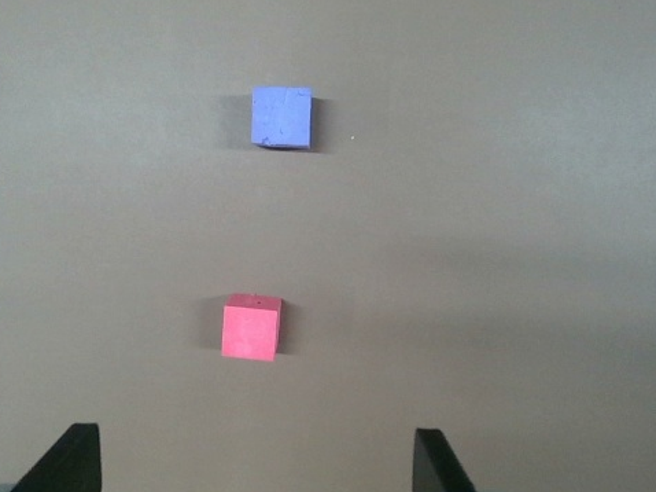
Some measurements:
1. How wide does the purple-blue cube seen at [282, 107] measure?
approximately 6.0 centimeters
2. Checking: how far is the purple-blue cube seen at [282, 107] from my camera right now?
approximately 55.5 centimeters
